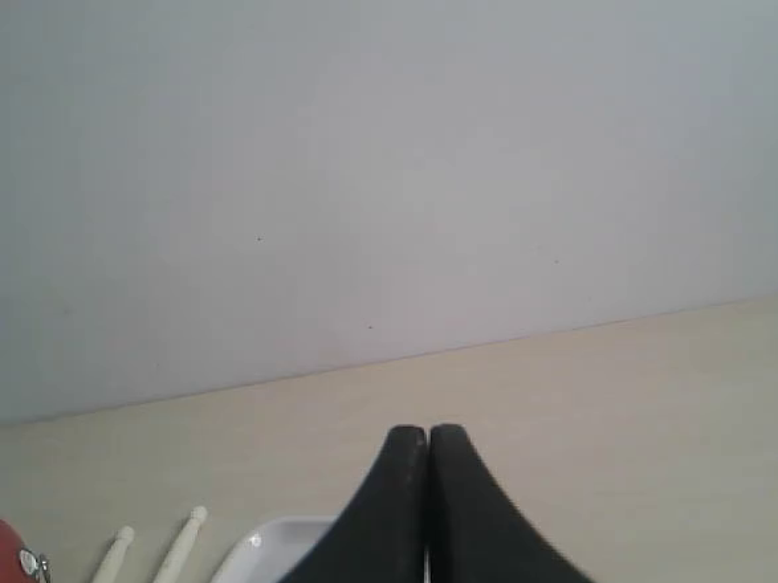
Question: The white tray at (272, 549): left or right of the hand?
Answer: Left.

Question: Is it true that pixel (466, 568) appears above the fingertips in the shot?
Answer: No.

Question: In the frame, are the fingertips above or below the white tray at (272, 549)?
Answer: Above.

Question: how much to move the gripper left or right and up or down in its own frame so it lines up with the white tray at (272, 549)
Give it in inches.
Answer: Left by 4.0 inches / down by 9.9 inches.

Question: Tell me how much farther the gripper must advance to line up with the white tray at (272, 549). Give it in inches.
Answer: 10.5 inches.

